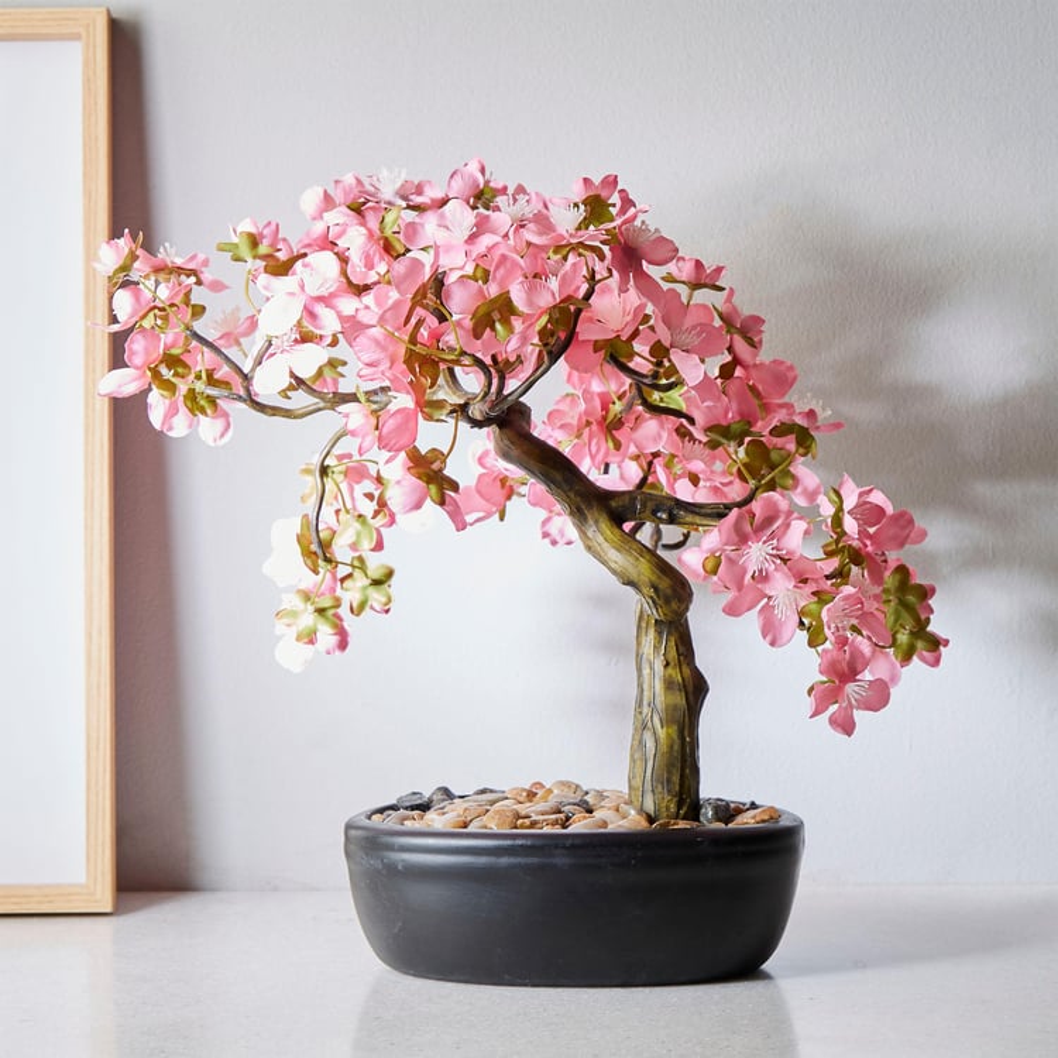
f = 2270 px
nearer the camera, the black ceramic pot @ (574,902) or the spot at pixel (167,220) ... The black ceramic pot @ (574,902)
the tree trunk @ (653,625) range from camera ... 1.08 m
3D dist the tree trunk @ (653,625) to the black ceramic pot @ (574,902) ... 0.15 m
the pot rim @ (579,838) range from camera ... 1.00 m
